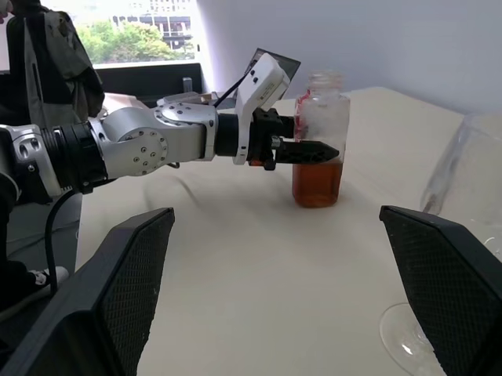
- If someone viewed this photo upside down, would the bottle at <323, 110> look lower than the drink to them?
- Yes.
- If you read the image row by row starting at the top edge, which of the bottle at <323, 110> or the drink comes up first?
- The bottle.
